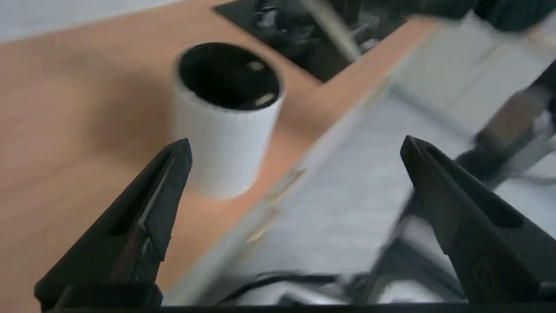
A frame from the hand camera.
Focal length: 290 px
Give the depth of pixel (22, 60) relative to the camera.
~21.5in.
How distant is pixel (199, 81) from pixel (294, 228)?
~43.5in.
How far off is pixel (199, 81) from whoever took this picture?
~14.3in.
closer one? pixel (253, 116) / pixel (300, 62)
Pixel (253, 116).
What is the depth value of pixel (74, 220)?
~15.5in.
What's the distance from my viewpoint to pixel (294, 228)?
~53.7in.
